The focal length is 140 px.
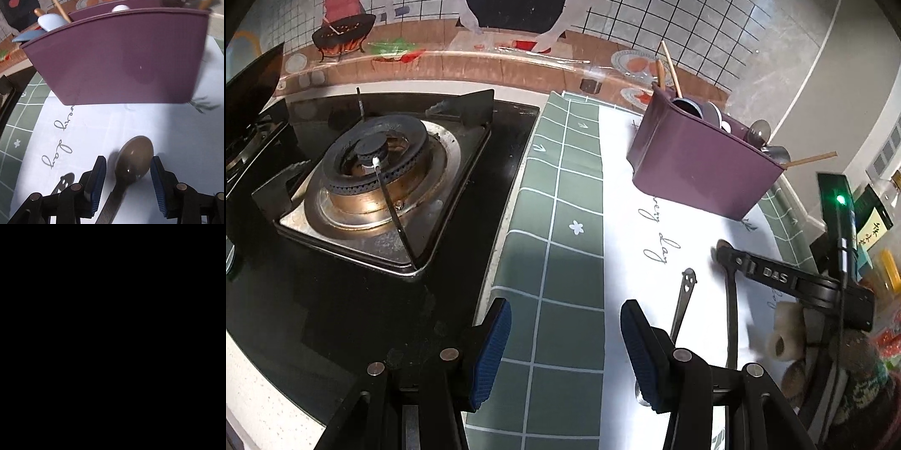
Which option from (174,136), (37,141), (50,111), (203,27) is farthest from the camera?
(50,111)

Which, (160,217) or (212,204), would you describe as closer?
(212,204)

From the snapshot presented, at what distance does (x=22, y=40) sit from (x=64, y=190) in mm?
139

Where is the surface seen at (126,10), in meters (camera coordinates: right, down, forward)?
(0.008, -0.071, 0.080)

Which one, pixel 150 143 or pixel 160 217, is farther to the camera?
pixel 150 143

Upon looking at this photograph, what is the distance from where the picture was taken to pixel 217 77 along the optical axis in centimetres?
15.5

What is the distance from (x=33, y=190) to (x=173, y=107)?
0.644ft

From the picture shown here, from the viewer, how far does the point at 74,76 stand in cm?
14.5

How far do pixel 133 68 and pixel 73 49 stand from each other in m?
0.057

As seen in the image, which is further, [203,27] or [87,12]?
[87,12]

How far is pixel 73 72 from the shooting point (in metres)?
0.140

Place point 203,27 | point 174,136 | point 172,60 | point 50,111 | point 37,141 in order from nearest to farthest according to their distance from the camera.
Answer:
point 203,27, point 172,60, point 174,136, point 37,141, point 50,111

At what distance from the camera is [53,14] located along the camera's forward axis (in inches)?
4.03

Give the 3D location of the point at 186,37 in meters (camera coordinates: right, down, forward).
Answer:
(0.054, -0.058, 0.085)

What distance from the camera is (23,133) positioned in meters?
0.192

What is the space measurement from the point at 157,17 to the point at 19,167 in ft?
0.762

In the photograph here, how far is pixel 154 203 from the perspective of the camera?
9.9 centimetres

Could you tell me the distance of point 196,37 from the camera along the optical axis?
0.082 m

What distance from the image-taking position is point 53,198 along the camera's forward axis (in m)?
0.071

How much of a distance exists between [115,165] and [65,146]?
6.9 centimetres

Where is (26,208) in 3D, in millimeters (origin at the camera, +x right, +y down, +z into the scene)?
(-50, 51, 54)

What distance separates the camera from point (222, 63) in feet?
0.552

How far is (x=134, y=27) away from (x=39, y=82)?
0.779ft
